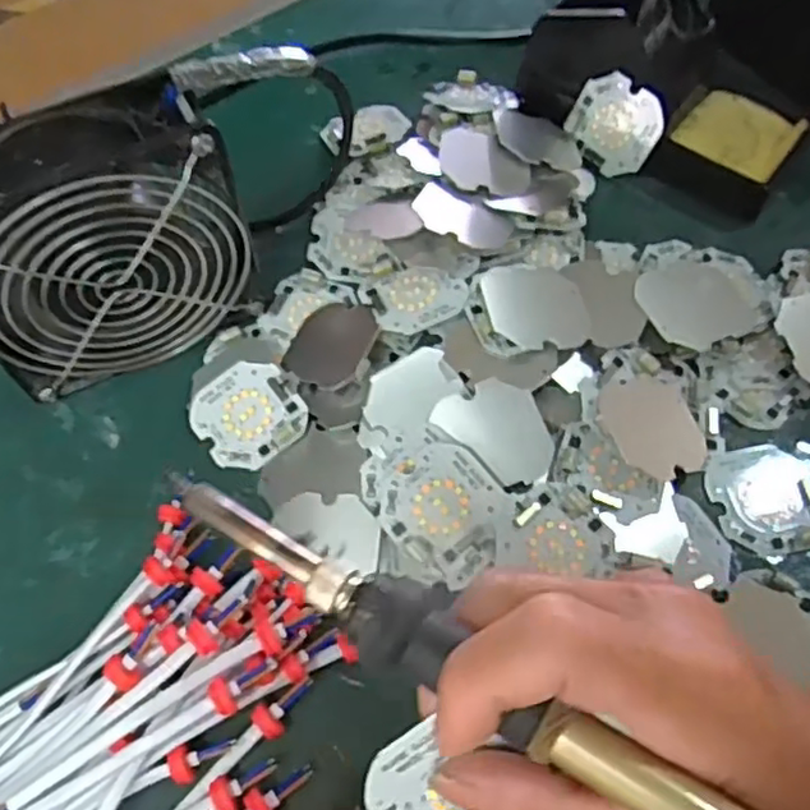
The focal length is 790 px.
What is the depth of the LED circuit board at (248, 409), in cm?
35.9
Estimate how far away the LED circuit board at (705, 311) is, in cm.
36.8
